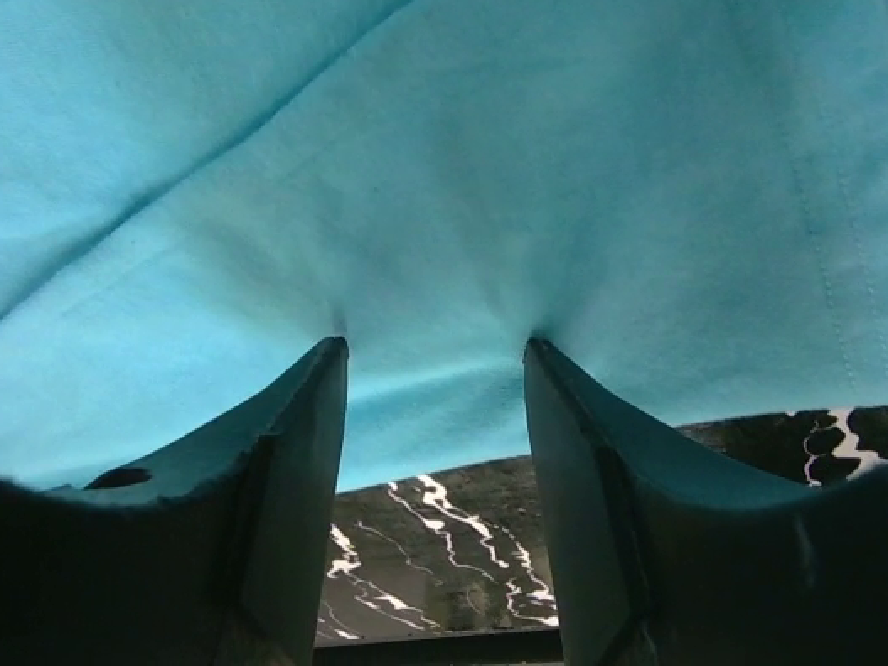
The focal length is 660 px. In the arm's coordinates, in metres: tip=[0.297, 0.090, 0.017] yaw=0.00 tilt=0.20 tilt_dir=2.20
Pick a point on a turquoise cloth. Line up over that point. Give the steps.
Turquoise cloth: at (235, 110)
Going straight down, the gripper lands at: (435, 344)
Error right in the image ≈ -0.035 m
Error up in the image ≈ 0.057 m
Image right, in the arm's axes = (cos(yaw), sin(yaw)) = (cos(0.00), sin(0.00)) = (1.000, 0.000)
Image up, in the arm's axes = (-sin(yaw), cos(yaw)) = (0.000, 1.000)
Move = error right × image right + error up × image up = -0.035 × (1.000, 0.000) + 0.057 × (0.000, 1.000) = (-0.035, 0.057) m
Target = tip + move = (0.297, 0.090) + (-0.035, 0.057) = (0.262, 0.147) m
Length of the move = √((-0.035)² + 0.057²) = 0.067 m
Lined up before moving (within 0.02 m)? 0.067 ≥ 0.02, so no
